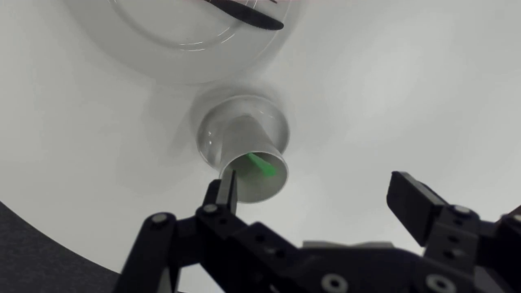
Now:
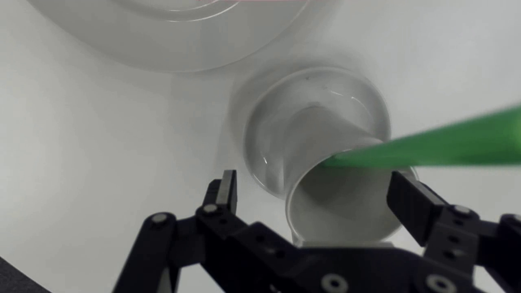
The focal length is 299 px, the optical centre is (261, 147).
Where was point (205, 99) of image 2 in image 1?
[176, 98]
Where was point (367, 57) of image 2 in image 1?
[285, 94]
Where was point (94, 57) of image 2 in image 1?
[102, 55]
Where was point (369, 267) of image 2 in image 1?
on the gripper
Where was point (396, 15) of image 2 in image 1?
[305, 73]
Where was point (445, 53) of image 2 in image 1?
[329, 101]
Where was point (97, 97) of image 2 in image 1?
[97, 82]
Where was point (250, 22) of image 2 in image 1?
[216, 60]
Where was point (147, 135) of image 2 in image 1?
[128, 114]
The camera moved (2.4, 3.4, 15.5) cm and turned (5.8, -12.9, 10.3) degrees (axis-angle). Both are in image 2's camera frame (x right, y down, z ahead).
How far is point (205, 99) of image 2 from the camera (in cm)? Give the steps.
Same point in image 1: (176, 98)
Lens distortion: small
With the camera's turn undone = (176, 98) rotated by (-5.8, 12.9, -10.3) degrees = (241, 139)
Disparity in y = 139 - 99 = 40 px
Pixels from centre = 139 - 147 = -8 px
Depth = (focal length * move down - pixels from centre * move ahead) / disparity = (299 * 3.4 - (-8) * 15.5) / 40 = (1016.6 - (-124)) / 40 = 1140.6 / 40 = 28.5 cm
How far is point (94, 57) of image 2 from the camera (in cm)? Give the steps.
Same point in image 1: (102, 55)
Lens distortion: small
With the camera's turn undone = (102, 55) rotated by (-5.8, 12.9, -10.3) degrees = (173, 115)
Disparity in x = 173 - 94 = 79 px
Pixels from centre = 173 - 261 = -88 px
Depth = (focal length * move right - pixels from centre * move ahead) / disparity = (299 * 2.4 - (-88) * 15.5) / 79 = (717.6 - (-1364)) / 79 = 2081.6 / 79 = 26.3 cm
